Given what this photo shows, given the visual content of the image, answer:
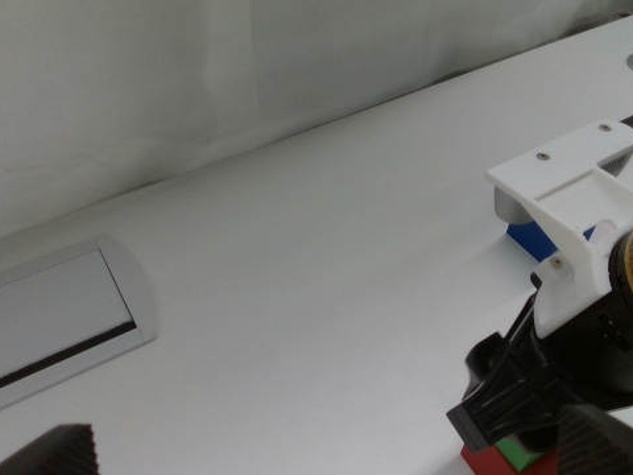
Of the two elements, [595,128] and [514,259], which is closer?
[595,128]

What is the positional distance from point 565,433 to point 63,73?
440 mm

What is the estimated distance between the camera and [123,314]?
1.513 ft

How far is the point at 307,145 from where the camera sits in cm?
57.6

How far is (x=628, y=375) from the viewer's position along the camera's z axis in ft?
0.684

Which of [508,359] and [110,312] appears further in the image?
[110,312]

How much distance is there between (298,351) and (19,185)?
0.263 m

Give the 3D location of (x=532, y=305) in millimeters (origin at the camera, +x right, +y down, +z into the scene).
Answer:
(89, 28, 241)

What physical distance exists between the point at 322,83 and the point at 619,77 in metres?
0.314

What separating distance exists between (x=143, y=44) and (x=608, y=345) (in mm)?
394

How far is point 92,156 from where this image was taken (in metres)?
0.510

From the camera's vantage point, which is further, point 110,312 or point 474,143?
point 474,143

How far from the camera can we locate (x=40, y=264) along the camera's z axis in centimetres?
49.9

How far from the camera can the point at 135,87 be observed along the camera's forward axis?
0.486 meters

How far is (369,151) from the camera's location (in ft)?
1.855

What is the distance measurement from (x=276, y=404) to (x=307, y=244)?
0.460 feet

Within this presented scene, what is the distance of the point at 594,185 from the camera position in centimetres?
22.0

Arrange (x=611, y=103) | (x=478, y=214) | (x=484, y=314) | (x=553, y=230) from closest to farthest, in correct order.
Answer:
(x=553, y=230) → (x=484, y=314) → (x=478, y=214) → (x=611, y=103)

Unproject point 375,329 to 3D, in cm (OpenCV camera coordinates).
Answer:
(4.3, 6.8, 43.7)

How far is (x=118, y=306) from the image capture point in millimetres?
466

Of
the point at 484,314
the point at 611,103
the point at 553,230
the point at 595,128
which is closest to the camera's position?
the point at 553,230

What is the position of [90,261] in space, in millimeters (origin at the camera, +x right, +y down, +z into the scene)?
(-183, 20, 498)

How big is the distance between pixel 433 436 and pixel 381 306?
0.103m
